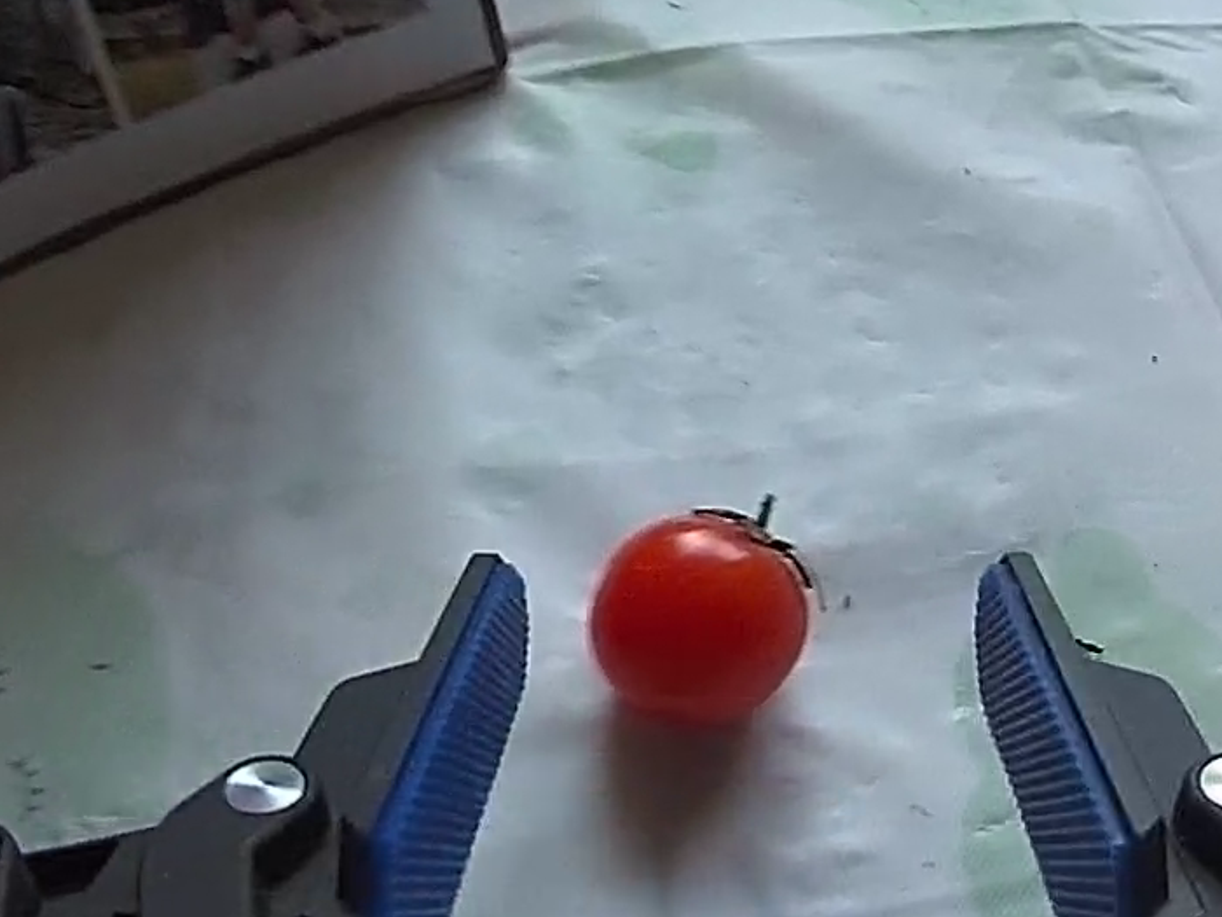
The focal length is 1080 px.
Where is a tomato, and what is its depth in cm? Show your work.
Location: (700, 613)
Endpoints: (591, 637), (809, 600)
Span in pixels = √((809 − 591)² + (637 − 600)²) = 221 px
True span ≈ 2.7 cm
Depth = focal length × true span / span in pixels = 1080 × 2.7 / 221 = 13.2 cm
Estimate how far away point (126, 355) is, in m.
0.177
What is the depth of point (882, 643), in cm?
14.2
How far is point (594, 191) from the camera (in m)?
0.200
